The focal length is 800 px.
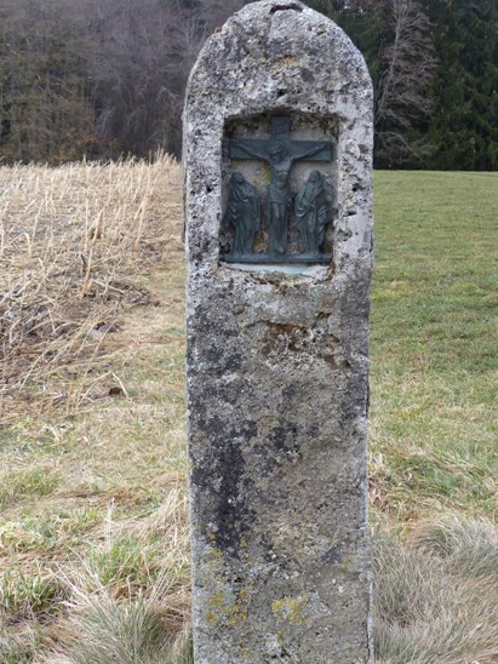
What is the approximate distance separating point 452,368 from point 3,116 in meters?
26.3

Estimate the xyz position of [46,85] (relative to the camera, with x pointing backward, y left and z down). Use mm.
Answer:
(-30369, 7668, -9338)

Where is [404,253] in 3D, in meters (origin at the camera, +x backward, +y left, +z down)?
(-11.18, -2.16, -1.09)

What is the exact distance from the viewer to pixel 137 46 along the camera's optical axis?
35.2m

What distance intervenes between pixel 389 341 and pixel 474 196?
9.57m

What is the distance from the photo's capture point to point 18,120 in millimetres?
29316

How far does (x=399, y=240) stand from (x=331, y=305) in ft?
32.3

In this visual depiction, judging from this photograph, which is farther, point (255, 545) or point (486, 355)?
point (486, 355)

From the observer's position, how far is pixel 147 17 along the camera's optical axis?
3642 centimetres

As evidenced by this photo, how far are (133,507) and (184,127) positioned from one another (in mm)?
2231

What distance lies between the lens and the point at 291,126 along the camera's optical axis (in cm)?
257

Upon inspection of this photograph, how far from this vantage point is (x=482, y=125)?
29948mm

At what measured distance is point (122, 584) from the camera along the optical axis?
3.16m

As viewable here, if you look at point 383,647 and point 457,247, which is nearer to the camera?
point 383,647

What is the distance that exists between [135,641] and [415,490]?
6.55ft

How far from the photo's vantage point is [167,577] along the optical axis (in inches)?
126

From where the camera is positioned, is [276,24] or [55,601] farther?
[55,601]

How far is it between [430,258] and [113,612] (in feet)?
28.5

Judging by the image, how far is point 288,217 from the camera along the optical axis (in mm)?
2620

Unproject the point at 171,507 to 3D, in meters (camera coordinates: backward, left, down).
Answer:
(-3.76, 0.37, 0.83)

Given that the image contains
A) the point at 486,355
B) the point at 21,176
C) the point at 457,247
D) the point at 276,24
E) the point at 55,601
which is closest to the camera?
the point at 276,24

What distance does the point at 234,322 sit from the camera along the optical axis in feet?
8.33

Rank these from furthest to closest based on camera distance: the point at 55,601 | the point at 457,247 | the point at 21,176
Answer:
the point at 21,176, the point at 457,247, the point at 55,601
